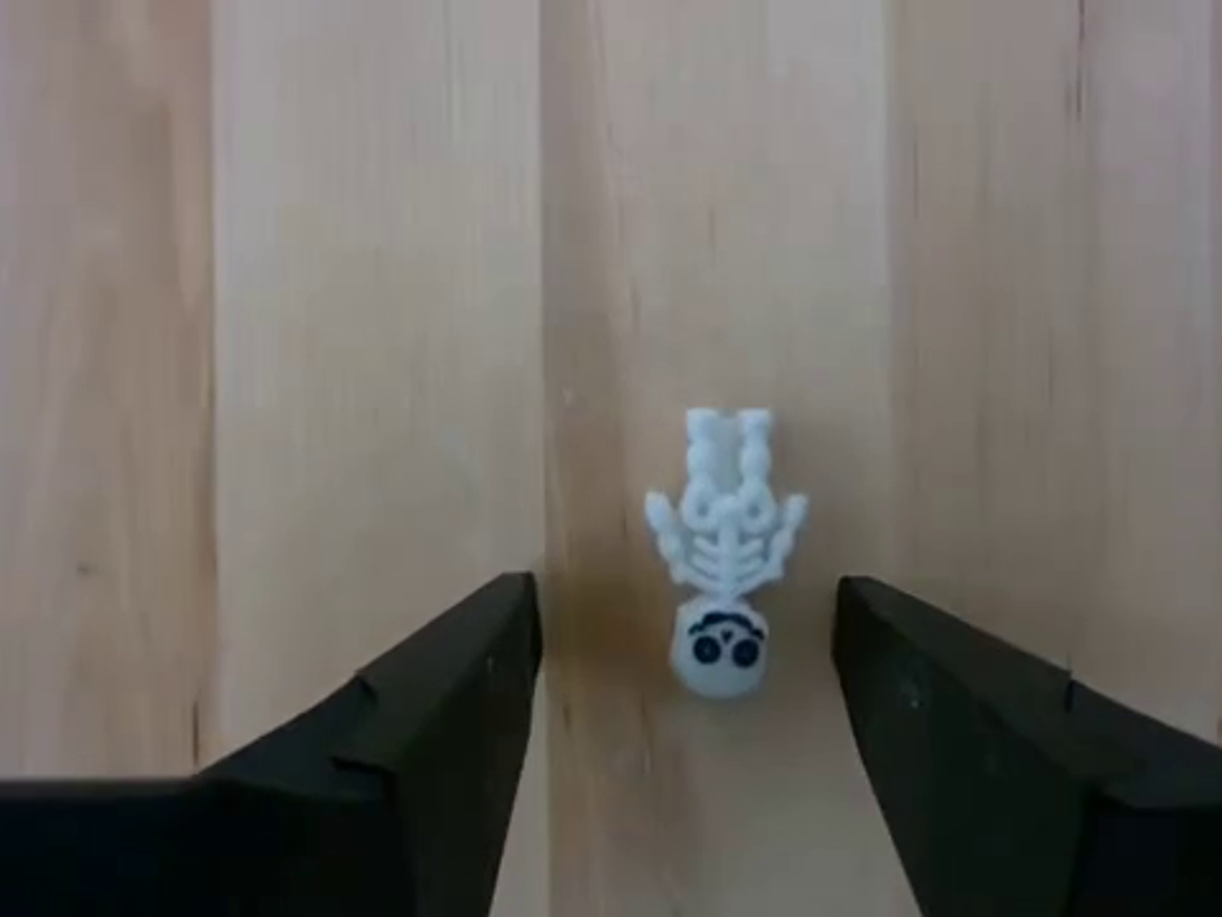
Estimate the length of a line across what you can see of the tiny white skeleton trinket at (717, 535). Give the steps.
Physical span ~ 3.4 cm
Opposite edges: (680, 679), (751, 408)
Apparent span = sqrt((751 - 680)**2 + (679 - 408)**2) = 280 px
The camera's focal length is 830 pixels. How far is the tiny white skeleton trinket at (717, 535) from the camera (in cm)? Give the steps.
Depth = focal length * physical span / apparent span = 830 * 3.4 / 280 = 10.1 cm
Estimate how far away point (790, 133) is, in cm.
10.7
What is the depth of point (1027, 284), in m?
0.108
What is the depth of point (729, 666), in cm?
9.7
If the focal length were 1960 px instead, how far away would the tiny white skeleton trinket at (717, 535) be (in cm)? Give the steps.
Depth = focal length * physical span / apparent span = 1960 * 3.4 / 280 = 23.8 cm
